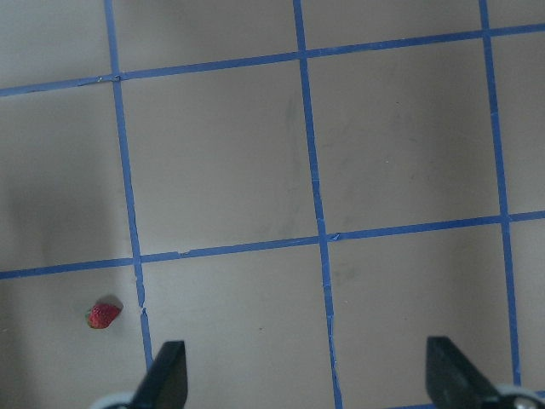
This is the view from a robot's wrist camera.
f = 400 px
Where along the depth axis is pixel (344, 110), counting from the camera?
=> 19.9 inches or so.
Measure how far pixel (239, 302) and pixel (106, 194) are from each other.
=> That's roughly 8.8 inches.
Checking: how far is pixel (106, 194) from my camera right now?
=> Looks like 20.2 inches.
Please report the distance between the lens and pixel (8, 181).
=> About 20.2 inches from the camera.
